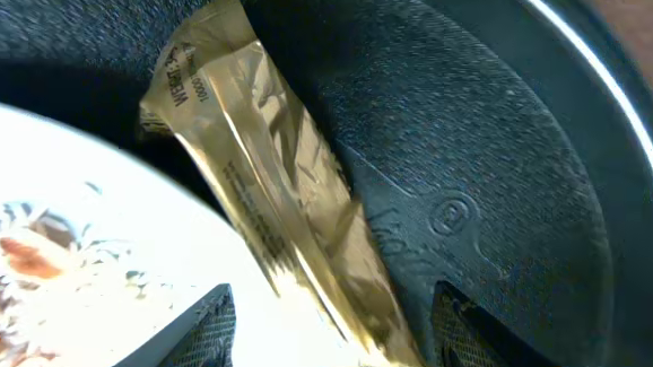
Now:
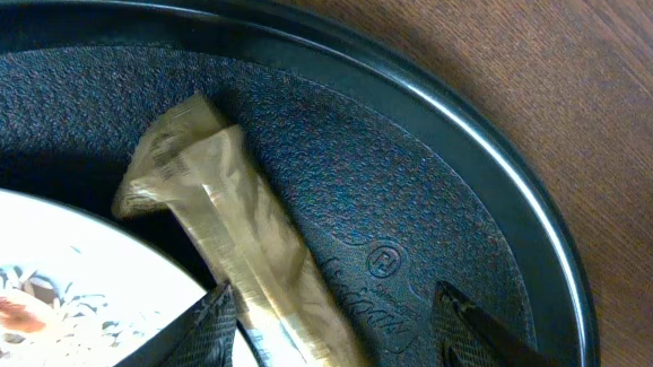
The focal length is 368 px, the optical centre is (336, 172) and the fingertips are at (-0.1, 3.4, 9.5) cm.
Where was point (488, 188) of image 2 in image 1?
[587, 131]
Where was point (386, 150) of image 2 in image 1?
[466, 79]
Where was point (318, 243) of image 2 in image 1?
[373, 192]
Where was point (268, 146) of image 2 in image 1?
[322, 67]
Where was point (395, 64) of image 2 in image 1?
out of view
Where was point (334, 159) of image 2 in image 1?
[402, 88]
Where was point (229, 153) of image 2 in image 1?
[264, 73]
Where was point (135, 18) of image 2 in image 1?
out of view
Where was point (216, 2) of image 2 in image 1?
out of view
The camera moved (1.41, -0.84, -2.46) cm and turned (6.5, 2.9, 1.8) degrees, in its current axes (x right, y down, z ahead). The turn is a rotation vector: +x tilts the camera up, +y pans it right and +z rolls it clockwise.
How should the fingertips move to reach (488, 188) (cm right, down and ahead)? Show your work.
Match in image 1: (587, 131)
Lens distortion: small
Corrected for the turn = (587, 131) rotated by (-6.5, -2.9, -1.8) degrees = (558, 166)
Disparity in x = 558 - 488 = 70 px
Pixels from centre = 558 - 336 = 222 px
Depth = (focal length × move right - pixels from centre × move ahead) / disparity = (368 × 1.41 - 222 × (-2.46)) / 70 = (518.88 - (-546.12)) / 70 = 1065 / 70 = 15.2 cm
Right of the camera = (x - centre x) × depth / focal length = (488 - 336) × 15.2 / 368 = 6.3 cm
Down from the camera = (y - centre y) × depth / focal length = (188 - 172) × 15.2 / 368 = 0.7 cm
Offset = (right, down, depth) - fingertips = (6.3, 0.7, 15.2) - (-0.1, 3.4, 9.5) = (6.4, -2.7, 5.7) cm
Would closing now pinch that exact spot? no
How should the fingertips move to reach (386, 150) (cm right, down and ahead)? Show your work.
Match in image 1: (466, 79)
Lens distortion: small
Corrected for the turn = (466, 79) rotated by (-6.5, -2.9, -1.8) degrees = (441, 120)
Disparity in x = 441 - 386 = 55 px
Pixels from centre = 441 - 336 = 105 px
Depth = (focal length × move right - pixels from centre × move ahead) / disparity = (368 × 1.41 - 105 × (-2.46)) / 55 = (518.88 - (-258.3)) / 55 = 777.18 / 55 = 14.1 cm
Right of the camera = (x - centre x) × depth / focal length = (386 - 336) × 14.1 / 368 = 1.9 cm
Down from the camera = (y - centre y) × depth / focal length = (150 - 172) × 14.1 / 368 = -0.8 cm
Offset = (right, down, depth) - fingertips = (1.9, -0.8, 14.1) - (-0.1, 3.4, 9.5) = (2.0, -4.2, 4.6) cm
Would closing now pinch that exact spot? no
